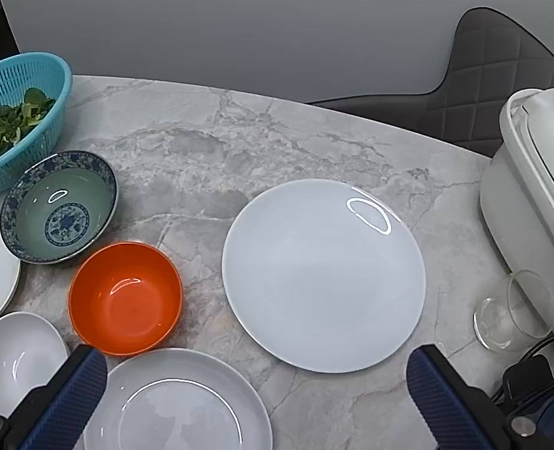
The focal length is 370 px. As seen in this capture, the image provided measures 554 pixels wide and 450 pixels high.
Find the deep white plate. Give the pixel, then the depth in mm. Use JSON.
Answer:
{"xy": [179, 437], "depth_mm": 290}

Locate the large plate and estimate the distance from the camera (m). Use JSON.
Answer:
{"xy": [324, 274], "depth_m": 0.392}

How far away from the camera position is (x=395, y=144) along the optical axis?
0.511 meters

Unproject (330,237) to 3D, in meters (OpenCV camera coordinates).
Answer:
(0.061, 0.014, 0.418)

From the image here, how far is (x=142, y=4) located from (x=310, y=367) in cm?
93.5

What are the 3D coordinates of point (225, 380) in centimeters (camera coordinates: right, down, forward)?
(-4.8, 14.7, 32.4)

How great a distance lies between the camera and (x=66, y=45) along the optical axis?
2.977 feet

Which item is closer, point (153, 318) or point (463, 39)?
point (153, 318)

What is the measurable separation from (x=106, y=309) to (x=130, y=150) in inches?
8.64

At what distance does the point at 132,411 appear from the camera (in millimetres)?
295

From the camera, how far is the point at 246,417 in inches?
12.14

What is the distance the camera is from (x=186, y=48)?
2.995 feet

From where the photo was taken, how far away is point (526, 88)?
0.622 meters

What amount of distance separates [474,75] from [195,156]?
699mm

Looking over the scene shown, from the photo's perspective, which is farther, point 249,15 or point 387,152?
point 249,15

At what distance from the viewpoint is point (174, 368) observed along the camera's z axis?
12.73 inches

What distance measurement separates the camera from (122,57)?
951mm

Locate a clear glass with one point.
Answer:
[510,310]

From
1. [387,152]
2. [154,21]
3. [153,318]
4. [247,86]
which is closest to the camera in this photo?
[153,318]

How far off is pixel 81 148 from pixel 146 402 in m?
0.342
